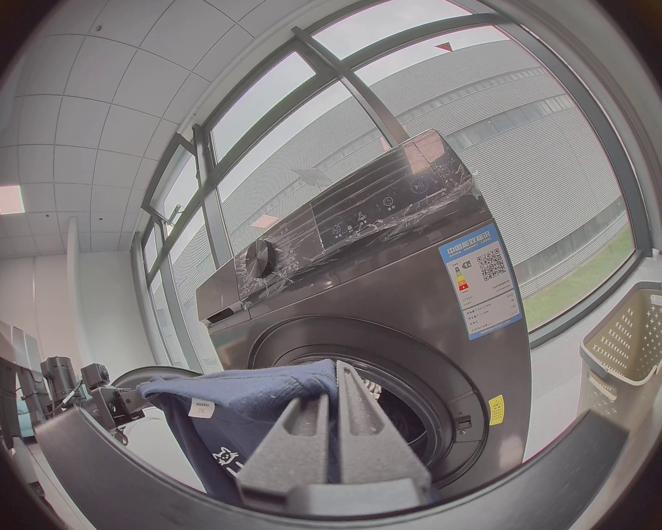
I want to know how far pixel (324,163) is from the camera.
1.092 m or so.
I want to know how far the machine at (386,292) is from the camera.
0.205 m or so.
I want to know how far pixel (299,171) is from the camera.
1.166 m or so.
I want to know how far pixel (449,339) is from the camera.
0.178 m or so.
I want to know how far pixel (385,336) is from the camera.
0.216 m or so.
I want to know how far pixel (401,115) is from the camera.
0.831 m or so.
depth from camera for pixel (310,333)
Maybe 0.267 m.
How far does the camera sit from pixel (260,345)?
It's roughly 0.318 m from the lens.
